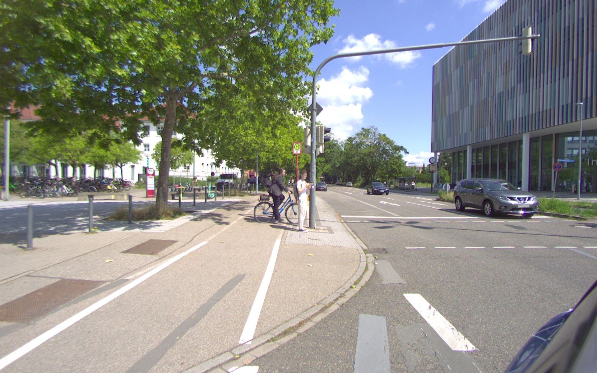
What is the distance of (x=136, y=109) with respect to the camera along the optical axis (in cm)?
1257

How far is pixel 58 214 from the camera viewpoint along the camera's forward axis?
463 inches

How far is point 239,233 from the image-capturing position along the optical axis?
8.23 m

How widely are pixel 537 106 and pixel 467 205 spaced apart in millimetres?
34988

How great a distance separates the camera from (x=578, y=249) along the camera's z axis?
6.91 metres

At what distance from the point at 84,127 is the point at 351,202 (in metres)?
15.8

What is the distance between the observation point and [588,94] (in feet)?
108

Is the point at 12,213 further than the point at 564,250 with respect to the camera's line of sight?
Yes

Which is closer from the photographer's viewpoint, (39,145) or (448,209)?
(448,209)

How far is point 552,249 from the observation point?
6.96 meters

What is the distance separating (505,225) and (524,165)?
40.5 meters

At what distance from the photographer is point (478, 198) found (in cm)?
1444

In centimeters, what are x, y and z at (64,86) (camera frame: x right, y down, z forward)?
(-403, -162, 541)

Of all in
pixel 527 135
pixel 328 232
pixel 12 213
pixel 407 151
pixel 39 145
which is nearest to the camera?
pixel 328 232

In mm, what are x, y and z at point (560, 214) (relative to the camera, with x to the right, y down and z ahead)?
(11365, 1289, 13188)

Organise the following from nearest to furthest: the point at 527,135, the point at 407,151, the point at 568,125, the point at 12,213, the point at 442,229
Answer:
the point at 442,229 → the point at 12,213 → the point at 568,125 → the point at 527,135 → the point at 407,151

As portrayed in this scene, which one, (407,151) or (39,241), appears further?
(407,151)

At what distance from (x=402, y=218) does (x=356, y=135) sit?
68.8 meters

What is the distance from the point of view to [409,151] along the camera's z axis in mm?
78913

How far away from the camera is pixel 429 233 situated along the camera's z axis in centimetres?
922

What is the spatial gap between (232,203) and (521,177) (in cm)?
5271

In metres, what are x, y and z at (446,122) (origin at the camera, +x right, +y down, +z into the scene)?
(32.16, -12.29, 65.33)

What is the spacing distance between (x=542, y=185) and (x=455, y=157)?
27.0 metres
